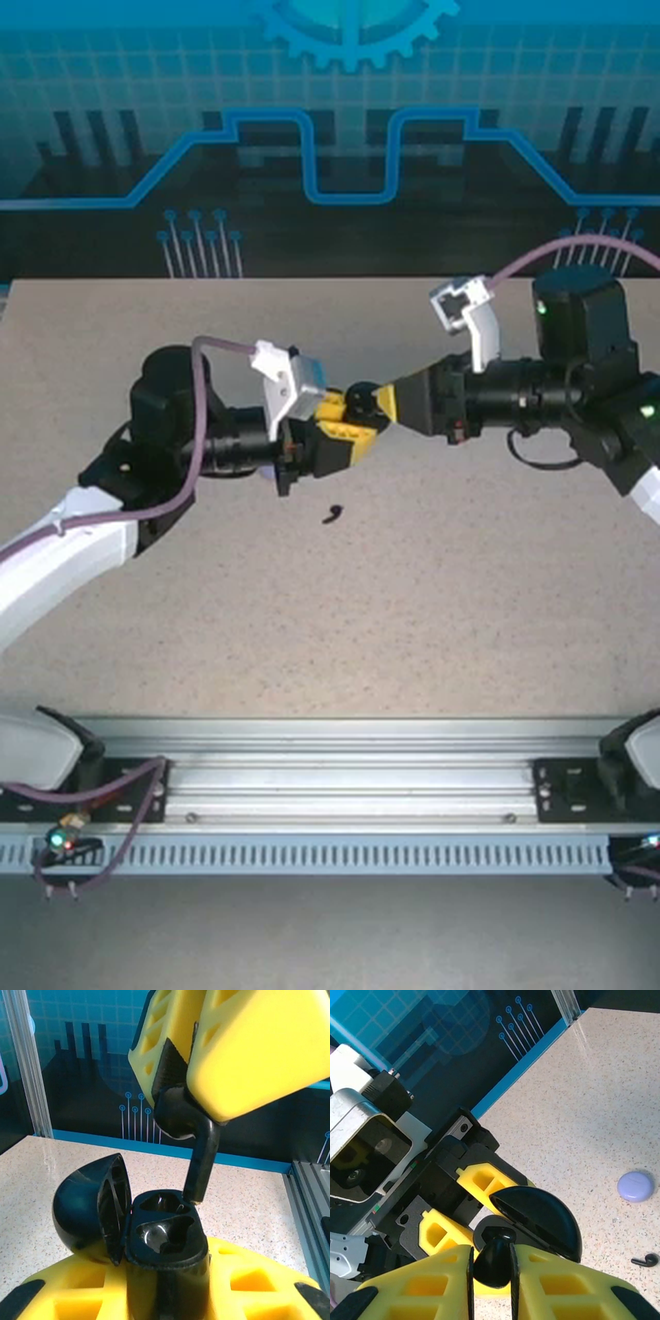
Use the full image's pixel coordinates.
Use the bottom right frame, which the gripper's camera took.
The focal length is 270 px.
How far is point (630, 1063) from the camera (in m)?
0.56
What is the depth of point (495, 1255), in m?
0.09
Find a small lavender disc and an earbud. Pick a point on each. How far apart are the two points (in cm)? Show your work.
Small lavender disc: pixel (636, 1186), depth: about 40.4 cm
Earbud: pixel (647, 1261), depth: about 35.7 cm
Offset across the image: about 9.7 cm
Depth offset = 40.4 - 35.7 = 4.7 cm
Total distance = sqrt(offset across the image^2 + depth offset^2) = sqrt(9.7^2 + 4.7^2) = 10.8 cm
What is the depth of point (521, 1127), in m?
0.64
